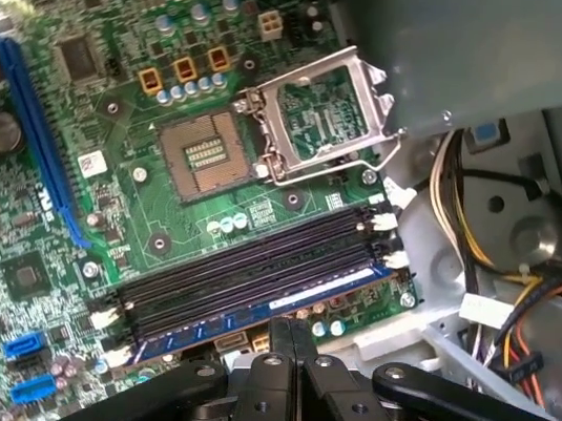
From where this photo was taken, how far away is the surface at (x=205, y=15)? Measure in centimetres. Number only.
20.7
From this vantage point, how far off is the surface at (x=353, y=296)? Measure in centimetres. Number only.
23.3
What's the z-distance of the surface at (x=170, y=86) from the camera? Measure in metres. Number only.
0.214
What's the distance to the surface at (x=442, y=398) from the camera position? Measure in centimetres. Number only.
9.7
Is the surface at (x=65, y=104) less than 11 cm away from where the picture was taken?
No.
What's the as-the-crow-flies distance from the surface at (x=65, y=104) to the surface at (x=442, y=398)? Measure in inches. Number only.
8.3
